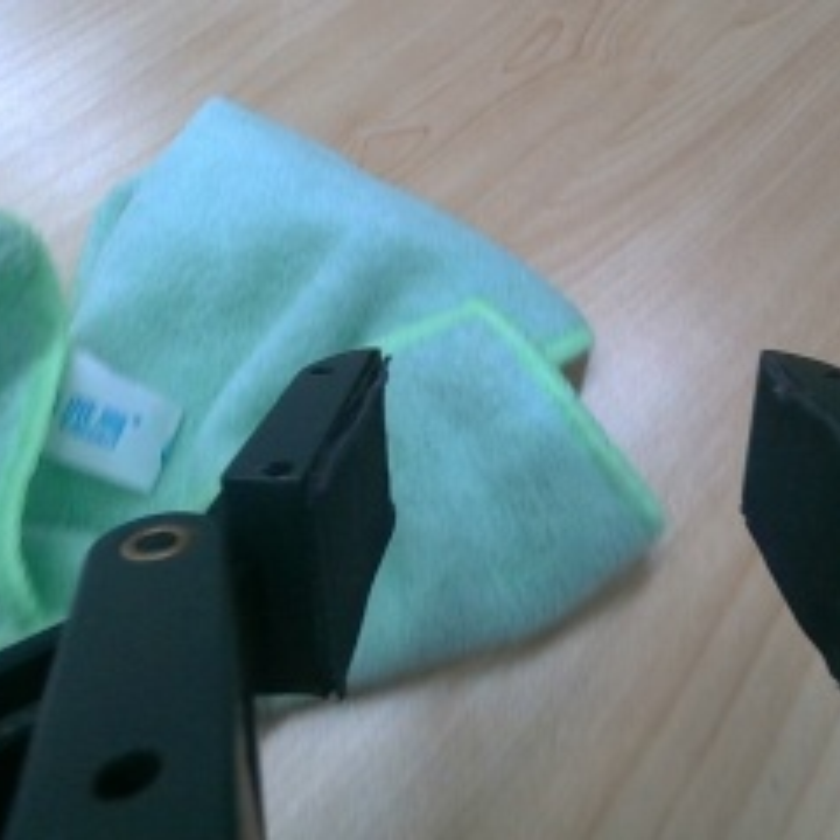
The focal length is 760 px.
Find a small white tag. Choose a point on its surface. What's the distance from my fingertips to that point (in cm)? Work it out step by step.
Where the fingertips would meet: at (555, 387), depth ~ 10.8 cm
Small white tag: at (117, 421), depth ~ 16.2 cm
Forward = object depth - fingertip depth = 16.2 - 10.8 = 5.4 cm
Right of the fingertips ~ -9.1 cm
Down from the fingertips ~ 0.5 cm
Distance = sqrt(forward**2 + right**2 + down**2) = sqrt(5.4**2 + (-9.1)**2 + 0.5**2) = 10.6 cm
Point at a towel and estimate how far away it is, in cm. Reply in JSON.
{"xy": [267, 264], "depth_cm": 19.0}
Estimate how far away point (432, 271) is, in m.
0.196
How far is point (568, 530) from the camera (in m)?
0.163
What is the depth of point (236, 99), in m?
0.244
